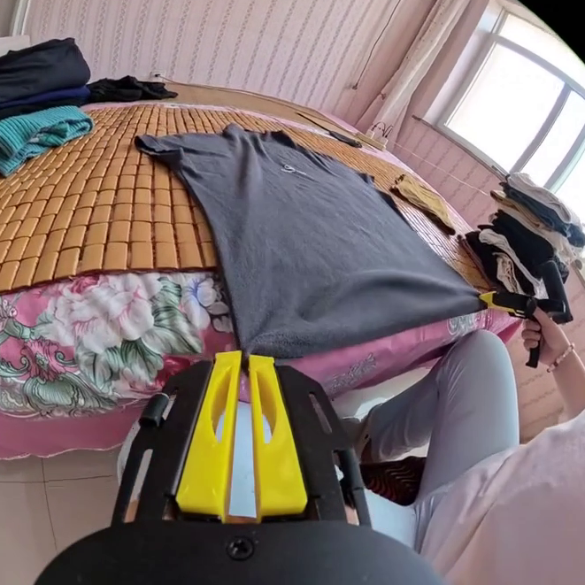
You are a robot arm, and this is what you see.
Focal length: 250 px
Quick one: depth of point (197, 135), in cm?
Close to 47.6 cm.
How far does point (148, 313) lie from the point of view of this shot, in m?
Maybe 0.177 m.
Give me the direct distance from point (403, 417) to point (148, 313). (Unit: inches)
Straight line: 24.6 in.
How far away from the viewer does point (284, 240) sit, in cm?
The depth is 29.9 cm.
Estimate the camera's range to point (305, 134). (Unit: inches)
Looks like 34.1 in.
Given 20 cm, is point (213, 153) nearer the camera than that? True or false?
False
